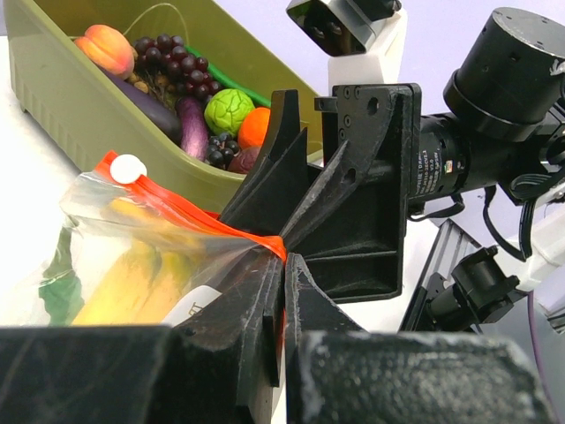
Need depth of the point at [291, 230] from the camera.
About 0.180 metres
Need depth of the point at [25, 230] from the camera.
About 0.388 metres
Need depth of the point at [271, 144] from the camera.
About 0.248 metres
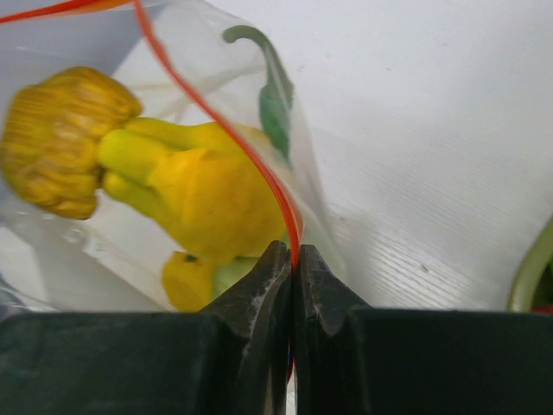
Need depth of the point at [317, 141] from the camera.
About 0.410 metres
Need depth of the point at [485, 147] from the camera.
About 0.345 metres
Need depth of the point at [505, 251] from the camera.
About 0.313 metres
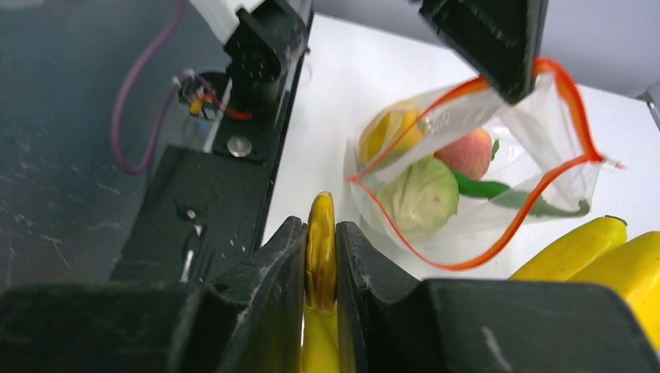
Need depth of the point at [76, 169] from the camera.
About 0.384 metres
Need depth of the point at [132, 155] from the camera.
About 0.409 metres
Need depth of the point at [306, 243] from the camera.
About 0.122 metres
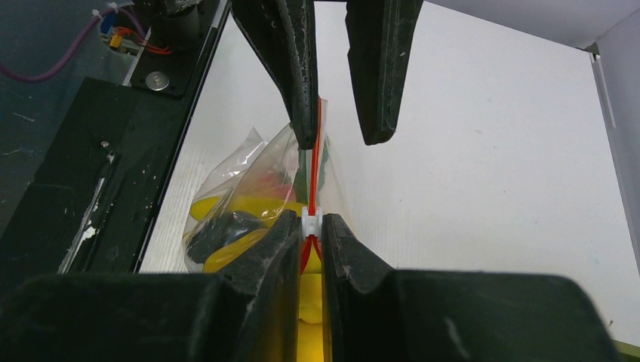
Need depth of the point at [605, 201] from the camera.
About 0.535 metres
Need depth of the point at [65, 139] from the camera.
About 0.388 metres
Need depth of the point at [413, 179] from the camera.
About 0.473 metres
